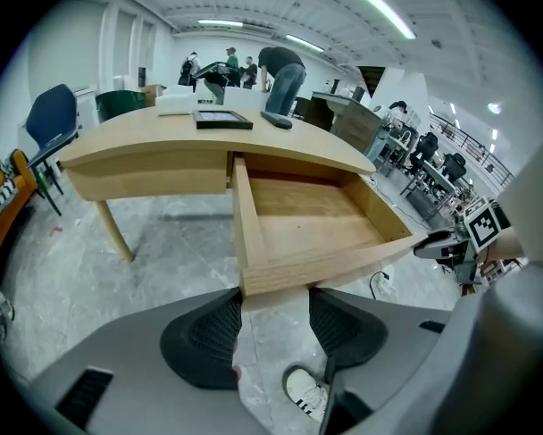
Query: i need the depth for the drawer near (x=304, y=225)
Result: around 0.182 meters
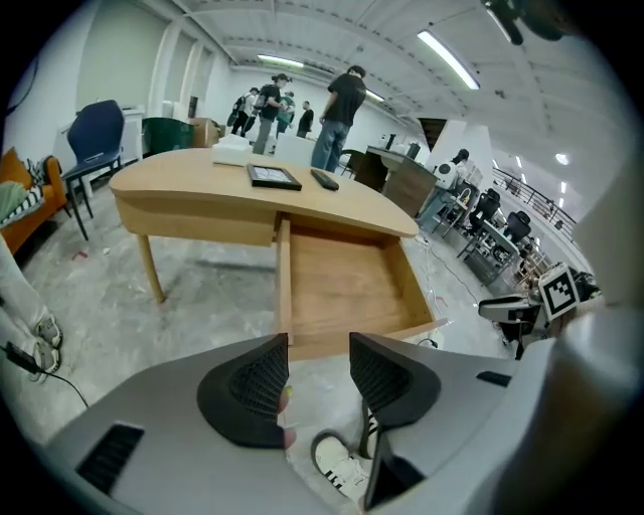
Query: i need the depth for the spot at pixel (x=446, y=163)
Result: around 2.520 meters
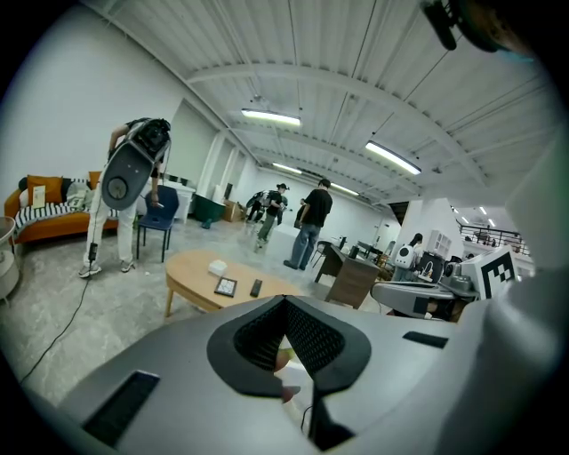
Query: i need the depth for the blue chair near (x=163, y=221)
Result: around 1.277 meters
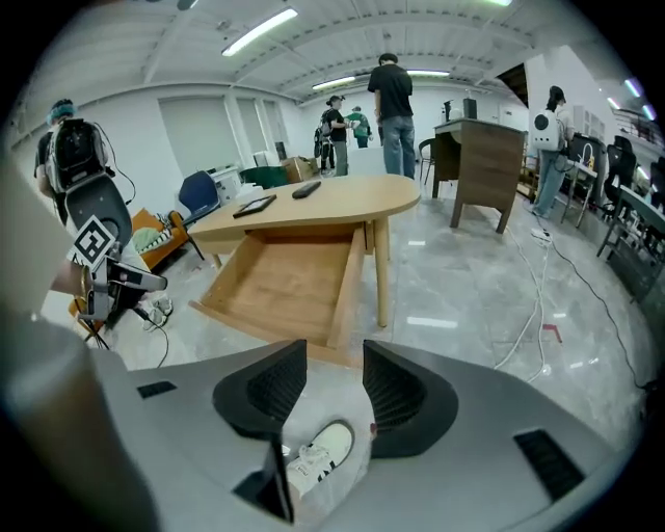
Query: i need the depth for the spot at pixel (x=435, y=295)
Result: around 0.603 meters
